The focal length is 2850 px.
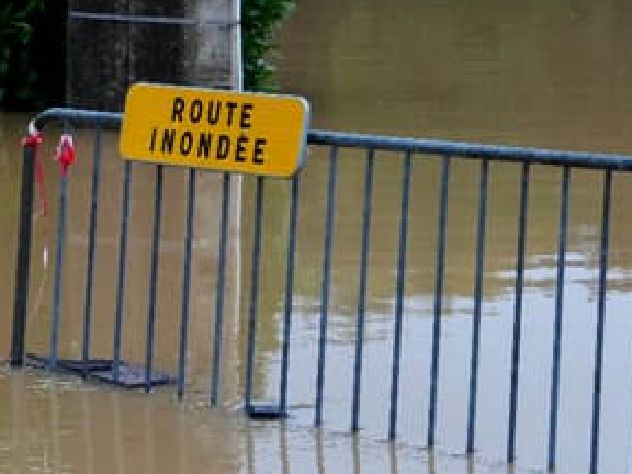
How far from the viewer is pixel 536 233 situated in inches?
501

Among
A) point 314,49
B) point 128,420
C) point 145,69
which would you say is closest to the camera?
point 128,420

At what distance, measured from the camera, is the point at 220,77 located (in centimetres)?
1478

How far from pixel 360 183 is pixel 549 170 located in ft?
3.47

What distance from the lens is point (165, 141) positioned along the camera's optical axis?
9.50 meters

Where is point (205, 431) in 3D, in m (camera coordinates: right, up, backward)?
(-0.36, -0.63, -9.27)

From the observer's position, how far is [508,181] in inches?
560

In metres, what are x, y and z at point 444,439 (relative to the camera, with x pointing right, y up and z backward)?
(0.41, -0.65, -9.18)

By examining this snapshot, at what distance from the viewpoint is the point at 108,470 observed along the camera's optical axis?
8.81m

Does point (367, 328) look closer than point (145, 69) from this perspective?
Yes

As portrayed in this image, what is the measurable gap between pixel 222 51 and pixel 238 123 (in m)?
5.57

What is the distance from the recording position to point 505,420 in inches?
368

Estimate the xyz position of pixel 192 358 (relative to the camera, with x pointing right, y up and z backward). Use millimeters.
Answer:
(-453, -445, -10406)

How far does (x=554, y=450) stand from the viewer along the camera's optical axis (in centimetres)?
873

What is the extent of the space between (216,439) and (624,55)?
11.0 metres

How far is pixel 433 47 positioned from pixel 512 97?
2.98m

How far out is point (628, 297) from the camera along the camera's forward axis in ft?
37.0

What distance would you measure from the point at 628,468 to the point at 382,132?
277 inches

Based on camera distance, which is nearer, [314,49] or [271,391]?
[271,391]

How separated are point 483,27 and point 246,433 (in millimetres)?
12849

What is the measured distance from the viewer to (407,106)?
16890mm

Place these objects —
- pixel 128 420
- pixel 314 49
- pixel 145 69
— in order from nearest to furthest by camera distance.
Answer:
pixel 128 420 < pixel 145 69 < pixel 314 49
